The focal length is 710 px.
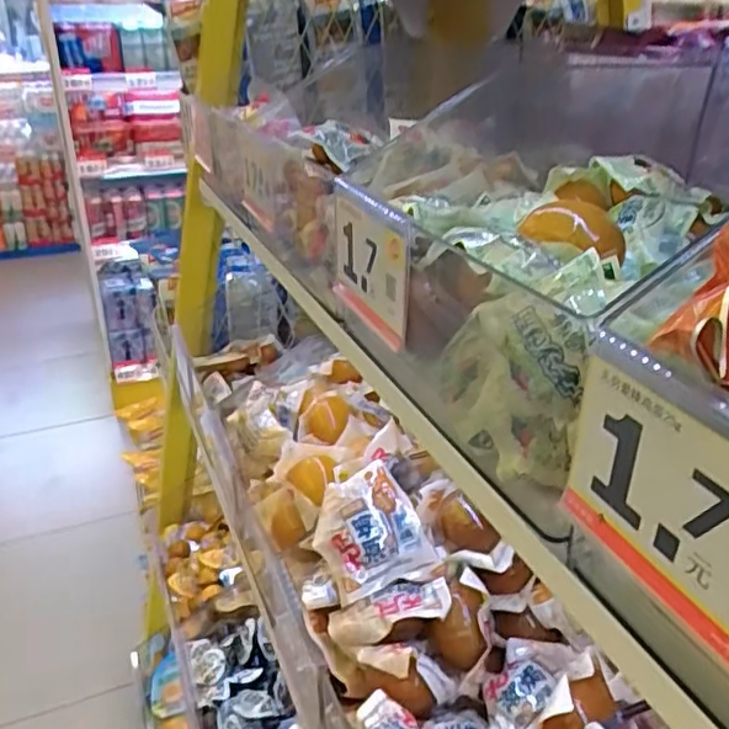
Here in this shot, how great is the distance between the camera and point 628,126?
84.8cm

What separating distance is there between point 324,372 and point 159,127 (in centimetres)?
198.1

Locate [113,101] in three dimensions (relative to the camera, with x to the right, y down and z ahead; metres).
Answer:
(-0.847, -0.889, 2.403)

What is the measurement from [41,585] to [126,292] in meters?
1.068

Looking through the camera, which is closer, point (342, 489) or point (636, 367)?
point (636, 367)

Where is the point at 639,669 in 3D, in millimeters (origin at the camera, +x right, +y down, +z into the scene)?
(85, 95, 221)

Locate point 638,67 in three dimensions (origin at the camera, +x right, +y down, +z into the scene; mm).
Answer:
(309, -335, 801)

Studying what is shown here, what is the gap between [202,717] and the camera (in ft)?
2.223

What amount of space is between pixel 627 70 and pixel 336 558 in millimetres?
664

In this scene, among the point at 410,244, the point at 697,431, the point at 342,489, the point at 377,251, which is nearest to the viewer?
the point at 697,431

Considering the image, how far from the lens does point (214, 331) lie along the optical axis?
0.921m

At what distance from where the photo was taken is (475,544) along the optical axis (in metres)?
0.426

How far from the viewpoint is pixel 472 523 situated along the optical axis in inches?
16.72

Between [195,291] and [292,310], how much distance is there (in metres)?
0.130

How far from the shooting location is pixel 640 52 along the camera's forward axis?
80.2 centimetres

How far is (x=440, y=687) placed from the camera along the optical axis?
37.1 cm

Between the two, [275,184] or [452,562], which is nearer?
[452,562]

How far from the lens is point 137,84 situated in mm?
2236

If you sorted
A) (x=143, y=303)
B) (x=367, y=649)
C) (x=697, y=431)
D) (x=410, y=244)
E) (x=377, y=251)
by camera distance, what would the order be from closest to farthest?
1. (x=697, y=431)
2. (x=410, y=244)
3. (x=377, y=251)
4. (x=367, y=649)
5. (x=143, y=303)

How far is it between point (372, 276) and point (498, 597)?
20.6 cm

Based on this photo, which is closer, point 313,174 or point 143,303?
point 313,174

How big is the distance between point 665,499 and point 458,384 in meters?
0.120

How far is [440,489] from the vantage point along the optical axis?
0.456 metres
